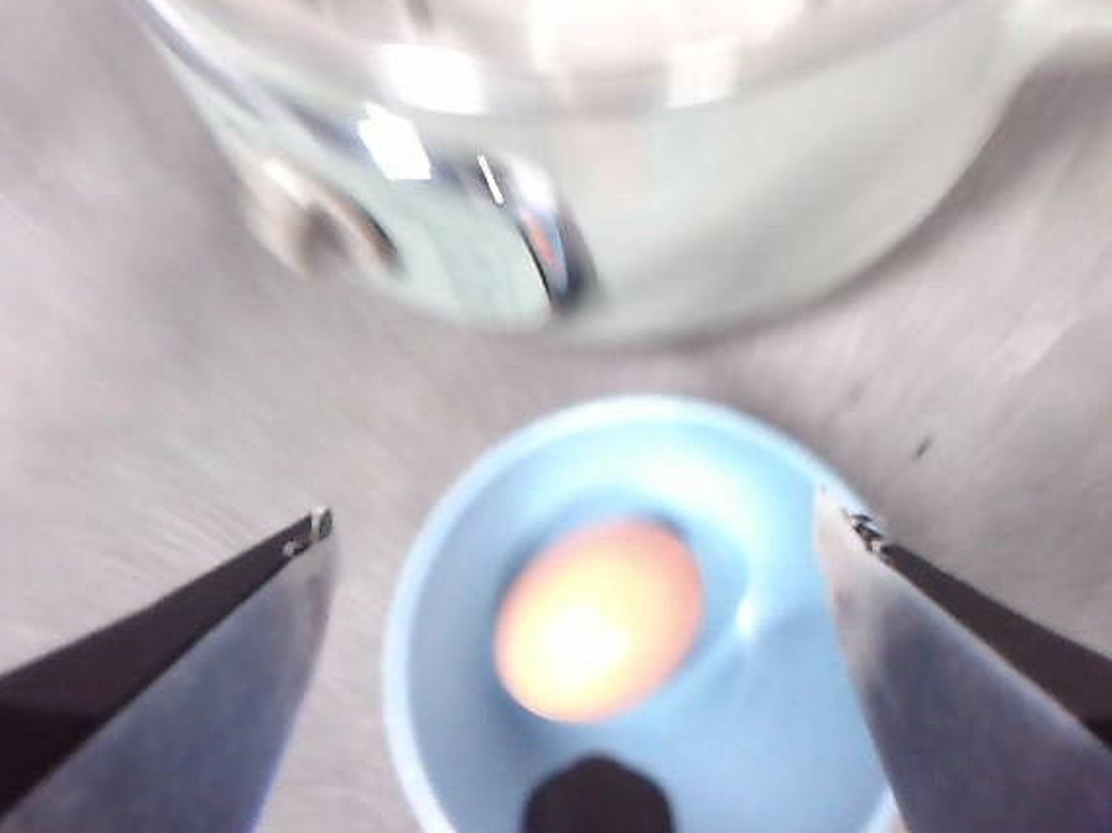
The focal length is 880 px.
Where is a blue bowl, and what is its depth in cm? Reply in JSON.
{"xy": [752, 740], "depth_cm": 22.8}
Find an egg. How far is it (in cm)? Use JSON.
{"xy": [596, 623], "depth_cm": 22.1}
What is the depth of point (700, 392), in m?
0.272
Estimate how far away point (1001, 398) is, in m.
0.263
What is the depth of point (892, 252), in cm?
27.9
